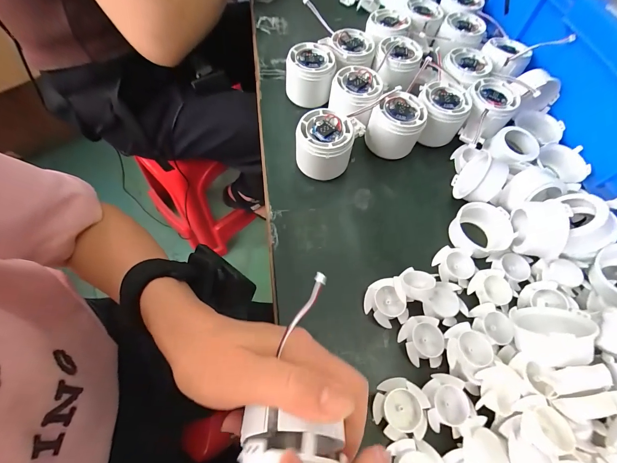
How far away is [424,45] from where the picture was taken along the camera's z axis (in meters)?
0.41

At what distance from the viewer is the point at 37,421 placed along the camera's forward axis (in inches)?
7.42

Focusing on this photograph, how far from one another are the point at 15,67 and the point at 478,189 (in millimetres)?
1237

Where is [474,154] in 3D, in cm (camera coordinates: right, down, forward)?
(18.5, -8.6, 33.0)

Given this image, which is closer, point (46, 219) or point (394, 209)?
point (46, 219)

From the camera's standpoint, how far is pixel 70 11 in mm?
424

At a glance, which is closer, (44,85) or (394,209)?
(394,209)

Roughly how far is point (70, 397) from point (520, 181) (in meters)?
0.43

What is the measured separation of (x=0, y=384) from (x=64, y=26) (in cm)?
51.6

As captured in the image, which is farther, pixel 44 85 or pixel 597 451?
pixel 44 85

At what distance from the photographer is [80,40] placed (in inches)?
17.80

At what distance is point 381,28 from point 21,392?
491 mm

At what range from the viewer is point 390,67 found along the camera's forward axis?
1.170 feet

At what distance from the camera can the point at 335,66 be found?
342 mm

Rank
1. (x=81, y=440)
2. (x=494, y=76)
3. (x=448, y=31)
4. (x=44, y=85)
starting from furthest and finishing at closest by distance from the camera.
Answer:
(x=44, y=85) > (x=448, y=31) > (x=494, y=76) > (x=81, y=440)

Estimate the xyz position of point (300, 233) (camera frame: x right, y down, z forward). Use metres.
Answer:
(-0.008, 0.002, 0.292)

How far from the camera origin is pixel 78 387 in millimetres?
219

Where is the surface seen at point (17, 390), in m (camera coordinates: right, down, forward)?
(-0.175, 0.095, 0.177)

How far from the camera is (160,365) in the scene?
35.5cm

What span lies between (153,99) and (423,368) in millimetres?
578

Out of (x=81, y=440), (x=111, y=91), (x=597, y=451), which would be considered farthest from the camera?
(x=111, y=91)

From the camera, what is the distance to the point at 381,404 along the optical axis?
0.729 ft

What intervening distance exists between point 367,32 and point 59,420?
48.8 cm
